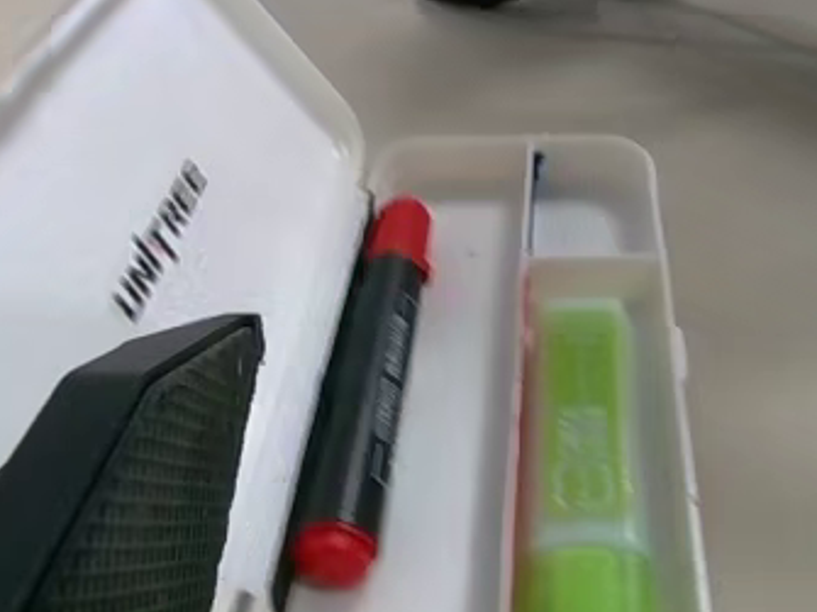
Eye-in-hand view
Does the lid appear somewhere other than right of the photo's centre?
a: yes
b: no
a
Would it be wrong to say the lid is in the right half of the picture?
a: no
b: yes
b
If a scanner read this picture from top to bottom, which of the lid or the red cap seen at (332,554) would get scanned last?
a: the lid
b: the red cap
b
